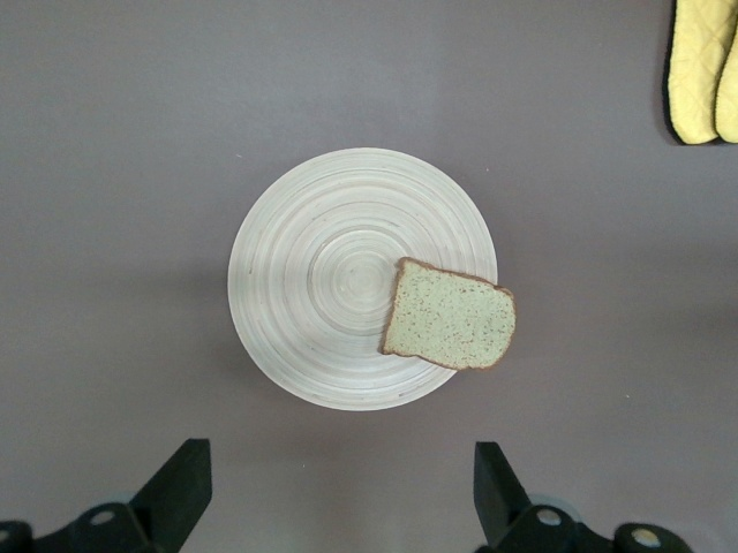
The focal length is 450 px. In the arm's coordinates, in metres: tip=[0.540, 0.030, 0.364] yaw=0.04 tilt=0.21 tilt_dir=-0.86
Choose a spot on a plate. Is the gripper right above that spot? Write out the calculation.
Plate: at (324, 236)
Going straight down, the gripper lands at: (321, 258)
Error right in the image ≈ 0.005 m
Error up in the image ≈ 0.025 m
Image right, in the arm's axes = (cos(yaw), sin(yaw)) = (cos(0.04), sin(0.04)) = (0.999, 0.040)
Image up, in the arm's axes = (-sin(yaw), cos(yaw)) = (-0.040, 0.999)
Move = error right × image right + error up × image up = 0.005 × (0.999, 0.040) + 0.025 × (-0.040, 0.999) = (0.004, 0.025) m
Target = tip + move = (0.540, 0.030) + (0.004, 0.025) = (0.544, 0.055) m
Length of the move = √(0.004² + 0.025²) = 0.025 m
Lined up (within 0.02 m)? 0.025 ≥ 0.02, so no
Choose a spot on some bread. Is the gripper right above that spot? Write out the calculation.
Bread: at (452, 319)
Going straight down, the gripper lands at: (321, 258)
Error right in the image ≈ 0.143 m
Error up in the image ≈ -0.070 m
Image right, in the arm's axes = (cos(yaw), sin(yaw)) = (cos(0.04), sin(0.04)) = (0.999, 0.040)
Image up, in the arm's axes = (-sin(yaw), cos(yaw)) = (-0.040, 0.999)
Move = error right × image right + error up × image up = 0.143 × (0.999, 0.040) + (-0.070) × (-0.040, 0.999) = (0.146, -0.064) m
Target = tip + move = (0.540, 0.030) + (0.146, -0.064) = (0.686, -0.034) m
Length of the move = √(0.146² + (-0.064)²) = 0.159 m
Lined up (within 0.02 m)? 0.159 ≥ 0.02, so no
